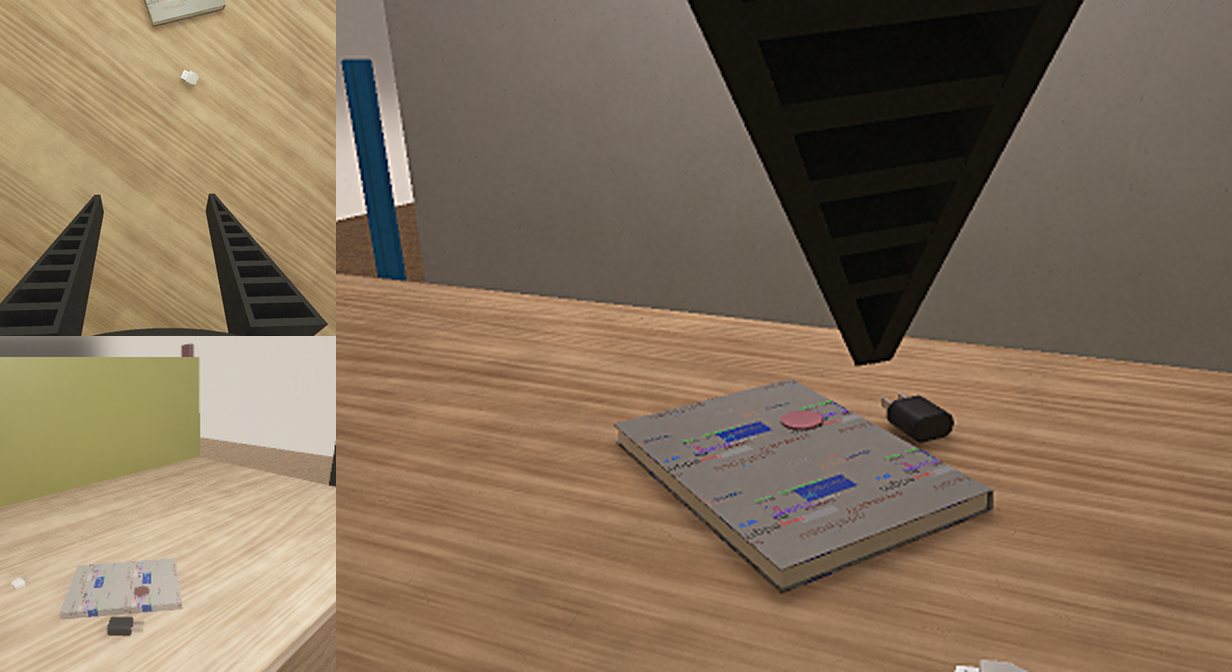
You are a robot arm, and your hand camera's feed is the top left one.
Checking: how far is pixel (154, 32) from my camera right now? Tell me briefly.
Approximately 36 cm.
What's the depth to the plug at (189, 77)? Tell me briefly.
Depth: 36 cm.
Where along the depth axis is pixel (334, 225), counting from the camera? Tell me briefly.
41 cm.
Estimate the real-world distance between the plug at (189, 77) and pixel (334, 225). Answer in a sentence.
I'd say 35 cm.
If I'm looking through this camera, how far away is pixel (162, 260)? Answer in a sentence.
It's 36 cm away.
